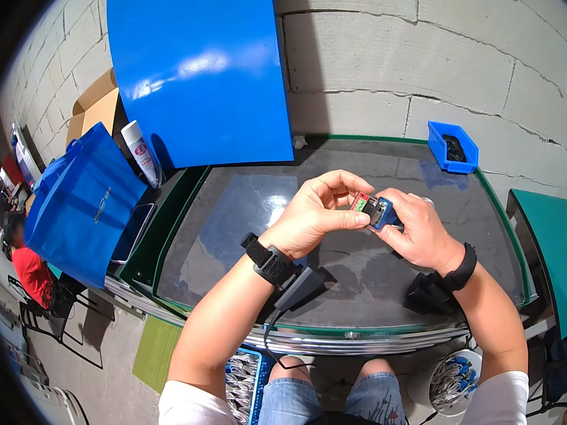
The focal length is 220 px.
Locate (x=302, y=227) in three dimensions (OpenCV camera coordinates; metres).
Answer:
(0.019, 0.015, 0.222)

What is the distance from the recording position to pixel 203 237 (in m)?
0.391

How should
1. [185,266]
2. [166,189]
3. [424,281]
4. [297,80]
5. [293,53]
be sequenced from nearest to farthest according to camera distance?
1. [424,281]
2. [185,266]
3. [293,53]
4. [297,80]
5. [166,189]

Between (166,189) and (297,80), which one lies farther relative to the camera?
(166,189)

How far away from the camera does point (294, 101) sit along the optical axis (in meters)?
0.508

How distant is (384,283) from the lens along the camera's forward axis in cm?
27.3

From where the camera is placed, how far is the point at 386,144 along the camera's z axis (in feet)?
1.657

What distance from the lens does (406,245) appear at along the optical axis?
0.216m

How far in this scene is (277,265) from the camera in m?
0.231

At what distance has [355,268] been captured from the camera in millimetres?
300

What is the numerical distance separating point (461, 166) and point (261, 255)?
0.479 meters

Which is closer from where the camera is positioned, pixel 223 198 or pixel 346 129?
pixel 223 198

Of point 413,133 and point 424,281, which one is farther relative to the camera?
point 413,133

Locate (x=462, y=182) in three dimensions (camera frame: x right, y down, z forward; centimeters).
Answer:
(40.7, -7.3, 37.4)

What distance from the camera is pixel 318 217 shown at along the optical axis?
0.713ft

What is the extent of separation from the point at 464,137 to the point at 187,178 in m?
0.742

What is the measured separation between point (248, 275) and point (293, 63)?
18.20 inches

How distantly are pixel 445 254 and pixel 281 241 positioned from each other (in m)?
0.191

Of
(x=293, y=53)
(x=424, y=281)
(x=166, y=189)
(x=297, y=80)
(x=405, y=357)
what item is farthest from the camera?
(x=405, y=357)

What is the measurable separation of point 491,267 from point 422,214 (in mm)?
204

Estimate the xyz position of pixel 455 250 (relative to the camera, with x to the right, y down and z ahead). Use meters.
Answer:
(0.199, 0.045, 0.193)

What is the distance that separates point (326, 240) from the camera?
33.0 centimetres

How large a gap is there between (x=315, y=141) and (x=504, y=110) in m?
0.588
